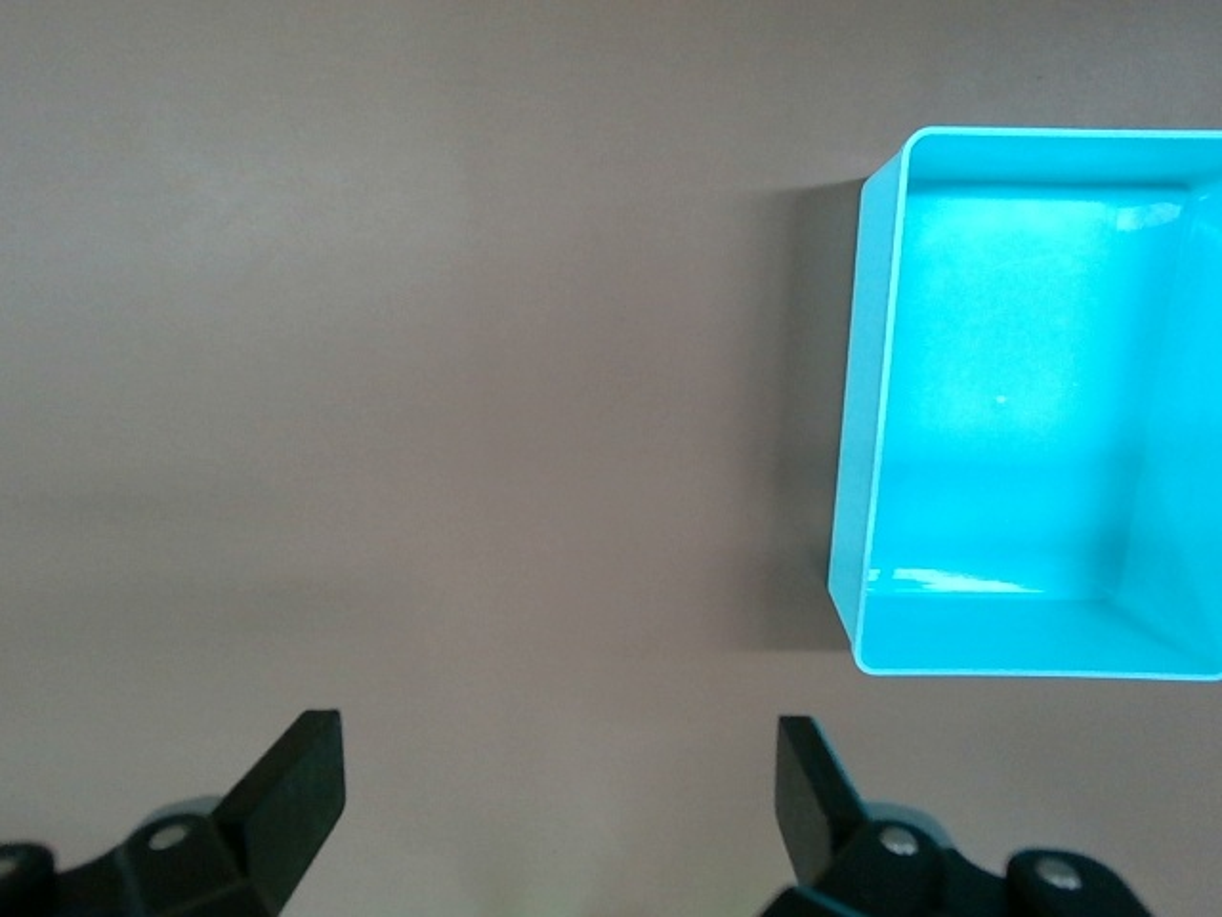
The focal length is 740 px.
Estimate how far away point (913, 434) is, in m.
0.519
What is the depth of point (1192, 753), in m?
0.560
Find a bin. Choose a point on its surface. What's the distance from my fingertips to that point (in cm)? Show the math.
Where the fingertips would meet: at (567, 730), depth ≈ 16.4 cm
Bin: at (862, 423), depth ≈ 45.6 cm
Ahead = object depth - fingertip depth = 45.6 - 16.4 = 29.2 cm
Right of the fingertips ≈ 16.3 cm
Down from the fingertips ≈ -8.3 cm
Total distance = √(ahead² + right² + down²) = √(29.2² + 16.3² + (-8.3)²) = 34.5 cm
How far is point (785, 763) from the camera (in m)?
0.139
